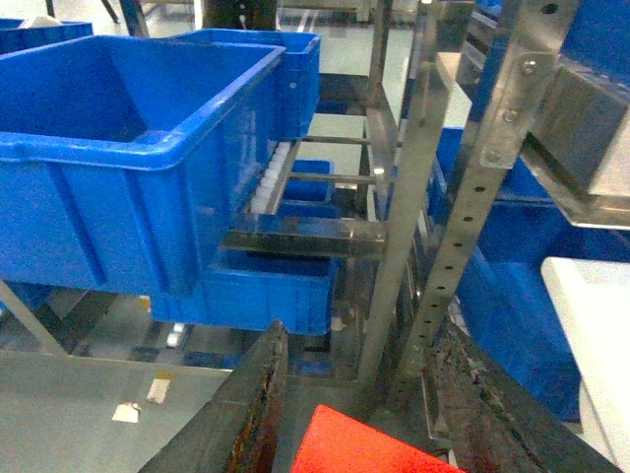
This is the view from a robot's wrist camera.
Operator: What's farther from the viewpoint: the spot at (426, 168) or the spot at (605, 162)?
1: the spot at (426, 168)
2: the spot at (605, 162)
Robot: 1
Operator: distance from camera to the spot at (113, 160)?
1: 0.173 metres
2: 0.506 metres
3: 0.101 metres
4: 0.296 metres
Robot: 4
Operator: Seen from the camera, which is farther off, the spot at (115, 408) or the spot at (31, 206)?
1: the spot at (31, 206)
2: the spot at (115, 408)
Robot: 2
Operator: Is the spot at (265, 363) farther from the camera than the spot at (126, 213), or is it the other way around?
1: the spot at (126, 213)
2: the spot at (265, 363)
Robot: 1
